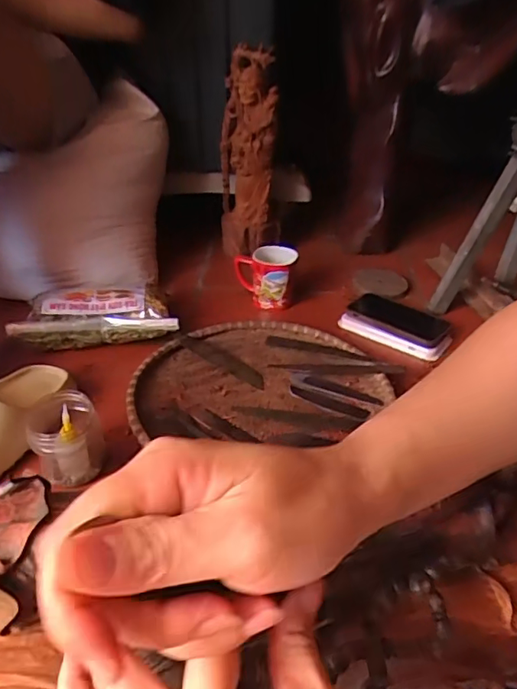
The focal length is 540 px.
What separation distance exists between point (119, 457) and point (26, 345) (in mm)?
259

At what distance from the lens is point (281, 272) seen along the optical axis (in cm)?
87.3

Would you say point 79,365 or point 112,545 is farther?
point 79,365

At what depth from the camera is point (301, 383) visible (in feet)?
2.46

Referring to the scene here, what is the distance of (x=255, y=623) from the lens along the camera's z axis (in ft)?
0.59

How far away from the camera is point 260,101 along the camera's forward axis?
92.5 cm

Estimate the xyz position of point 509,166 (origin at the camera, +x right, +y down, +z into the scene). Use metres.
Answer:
(0.361, -0.255, 0.773)

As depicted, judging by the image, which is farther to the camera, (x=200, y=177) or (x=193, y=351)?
(x=200, y=177)

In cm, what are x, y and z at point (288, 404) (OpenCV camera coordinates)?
(4.0, 8.0, 71.8)

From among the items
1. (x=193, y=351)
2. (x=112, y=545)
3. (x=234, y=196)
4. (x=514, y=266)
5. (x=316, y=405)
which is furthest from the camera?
(x=234, y=196)

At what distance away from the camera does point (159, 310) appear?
2.652ft

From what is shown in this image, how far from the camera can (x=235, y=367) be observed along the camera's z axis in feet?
2.54

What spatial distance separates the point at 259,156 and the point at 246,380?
1.477 ft

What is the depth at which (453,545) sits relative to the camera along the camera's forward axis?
29.9 centimetres

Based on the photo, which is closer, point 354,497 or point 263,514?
point 263,514

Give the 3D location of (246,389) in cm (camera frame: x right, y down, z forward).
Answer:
(-1.6, 6.2, 74.0)

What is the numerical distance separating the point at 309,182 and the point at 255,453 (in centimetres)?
104.3

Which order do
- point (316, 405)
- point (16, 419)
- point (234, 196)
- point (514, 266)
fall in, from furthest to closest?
point (234, 196), point (514, 266), point (316, 405), point (16, 419)

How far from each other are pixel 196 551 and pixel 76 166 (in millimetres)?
866

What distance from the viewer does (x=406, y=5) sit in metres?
0.91

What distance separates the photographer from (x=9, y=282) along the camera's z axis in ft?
3.03

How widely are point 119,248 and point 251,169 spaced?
0.29 m

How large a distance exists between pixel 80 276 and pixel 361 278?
1.630 feet
